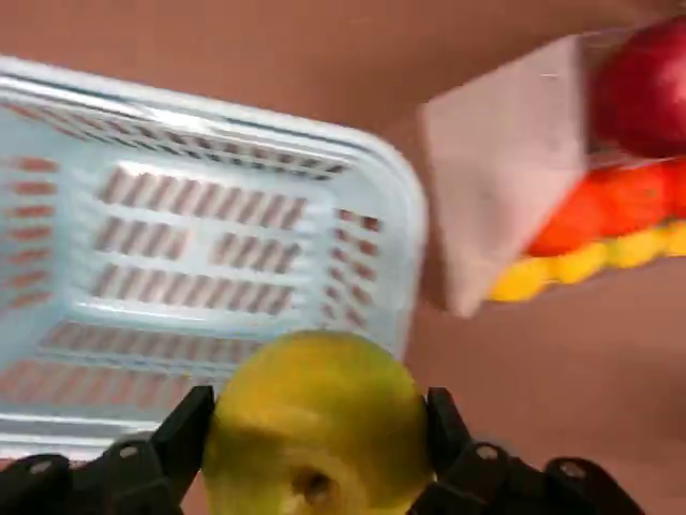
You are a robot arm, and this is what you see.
So which is further, the basket located at <399, 209> or the spot at <233, 18>? Answer in a sentence.
Seen from the camera, of the basket located at <399, 209> and the spot at <233, 18> the further one is the spot at <233, 18>.

Estimate the camera's range to the apple located at <316, 423>. Answer in a sentence.
Along the camera's viewing axis, the apple located at <316, 423> is 11.7cm out.

please estimate depth for the spot at <423, 111>
Answer in a sentence.
Looking through the camera, the spot at <423, 111> is about 40.4cm away.

